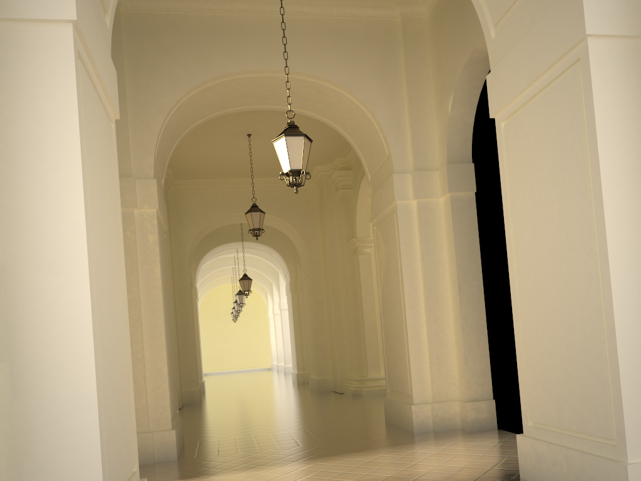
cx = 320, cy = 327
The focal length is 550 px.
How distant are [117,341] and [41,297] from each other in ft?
2.98

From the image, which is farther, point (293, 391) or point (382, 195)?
point (293, 391)

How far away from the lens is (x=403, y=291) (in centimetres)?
849

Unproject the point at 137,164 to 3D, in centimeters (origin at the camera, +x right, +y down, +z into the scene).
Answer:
(-261, -233, 782)

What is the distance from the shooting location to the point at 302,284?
69.7ft

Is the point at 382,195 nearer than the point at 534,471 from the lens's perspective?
No

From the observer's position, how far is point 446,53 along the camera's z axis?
26.2ft

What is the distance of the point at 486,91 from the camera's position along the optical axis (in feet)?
25.4

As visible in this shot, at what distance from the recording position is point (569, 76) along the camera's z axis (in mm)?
4302

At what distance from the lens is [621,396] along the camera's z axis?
3.99 meters

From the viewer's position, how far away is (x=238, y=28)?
8172mm

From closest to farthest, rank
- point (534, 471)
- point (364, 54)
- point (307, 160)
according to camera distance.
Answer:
point (534, 471)
point (307, 160)
point (364, 54)

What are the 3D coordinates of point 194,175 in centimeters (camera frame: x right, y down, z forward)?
(-364, -439, 1580)

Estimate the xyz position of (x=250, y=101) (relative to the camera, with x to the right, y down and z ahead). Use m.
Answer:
(-1.18, -3.80, 9.20)

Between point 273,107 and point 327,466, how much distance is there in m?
6.31

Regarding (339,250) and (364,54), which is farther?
(339,250)

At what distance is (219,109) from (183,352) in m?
8.47

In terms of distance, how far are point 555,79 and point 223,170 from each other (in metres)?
12.2

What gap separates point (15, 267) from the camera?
10.8ft

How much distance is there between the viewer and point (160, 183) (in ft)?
28.7

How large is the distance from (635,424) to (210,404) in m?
13.0

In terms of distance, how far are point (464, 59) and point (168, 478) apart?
6.71 metres

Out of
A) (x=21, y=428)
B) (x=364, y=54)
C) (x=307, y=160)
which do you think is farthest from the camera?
(x=364, y=54)
